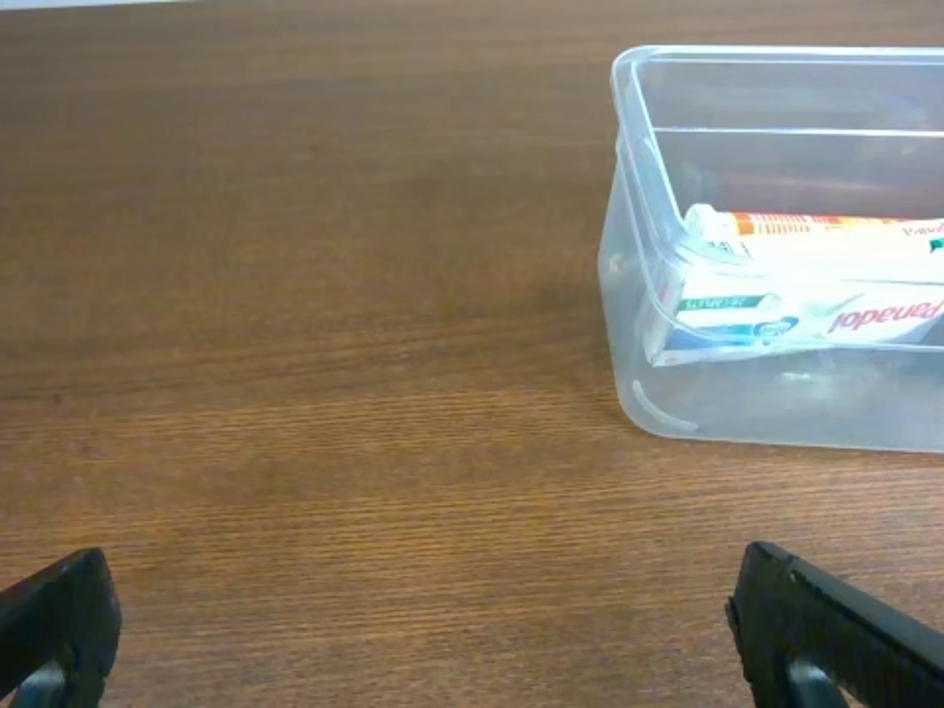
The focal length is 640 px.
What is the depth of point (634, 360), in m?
0.27
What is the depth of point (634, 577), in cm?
21.7
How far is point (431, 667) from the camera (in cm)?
19.9
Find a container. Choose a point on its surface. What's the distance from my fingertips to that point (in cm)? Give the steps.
Where the fingertips would meet: at (425, 581), depth ≈ 9.5 cm
Container: at (907, 134), depth ≈ 25.6 cm
Ahead = object depth - fingertip depth = 25.6 - 9.5 = 16.1 cm
Right of the fingertips ≈ 19.4 cm
Down from the fingertips ≈ -12.3 cm
Total distance = √(ahead² + right² + down²) = √(16.1² + 19.4² + (-12.3)²) = 28.1 cm
